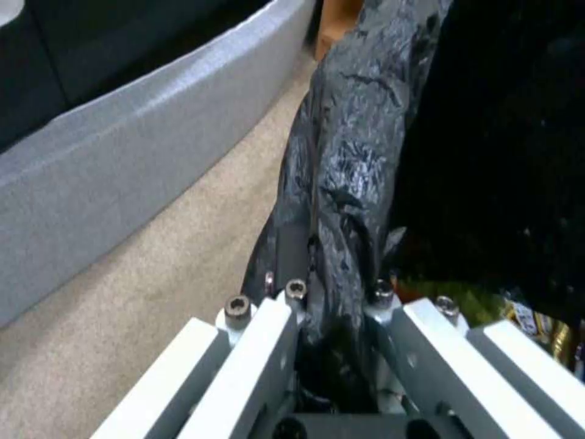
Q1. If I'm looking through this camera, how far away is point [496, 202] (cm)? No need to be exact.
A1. 21 cm

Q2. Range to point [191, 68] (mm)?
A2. 473 mm

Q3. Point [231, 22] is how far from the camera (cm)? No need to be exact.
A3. 54 cm

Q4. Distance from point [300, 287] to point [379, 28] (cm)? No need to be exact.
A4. 9 cm

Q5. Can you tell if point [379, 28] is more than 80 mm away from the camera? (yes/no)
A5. yes

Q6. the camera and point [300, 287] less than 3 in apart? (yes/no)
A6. no

